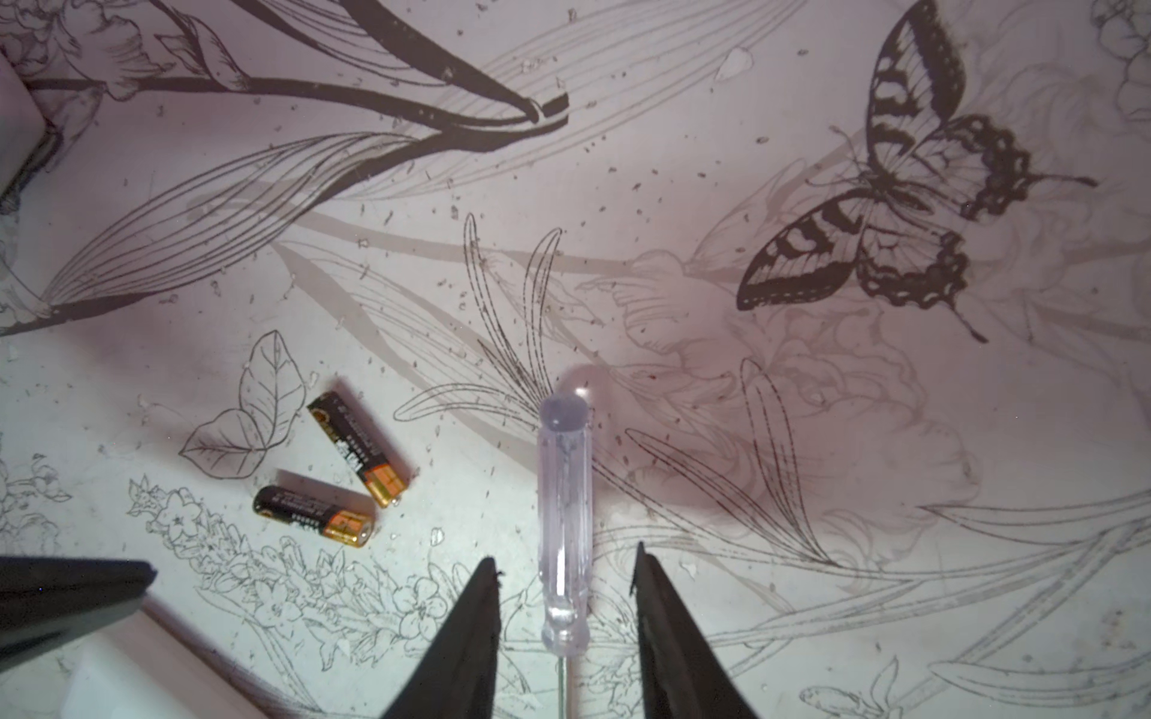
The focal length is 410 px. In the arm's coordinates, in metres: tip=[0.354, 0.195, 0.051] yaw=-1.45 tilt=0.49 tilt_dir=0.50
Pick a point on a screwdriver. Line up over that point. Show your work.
Screwdriver: at (565, 435)
Spot straight below the gripper: (585, 510)
Error right in the picture ≈ -0.006 m
Error up in the picture ≈ 0.024 m
Picture right, in the arm's axes = (cos(yaw), sin(yaw)) = (cos(-1.45), sin(-1.45)) = (0.121, -0.993)
Picture up, in the arm's axes = (-sin(yaw), cos(yaw)) = (0.993, 0.121)
Move = error right · picture right + error up · picture up = -0.006 · (0.121, -0.993) + 0.024 · (0.993, 0.121) = (0.023, 0.009) m
Goal = tip + move = (0.354, 0.195) + (0.023, 0.009) = (0.377, 0.204) m
Distance to move = √(0.023² + 0.009²) = 0.025 m
Lined up already (within 0.02 m)? 0.025 ≥ 0.02, so no
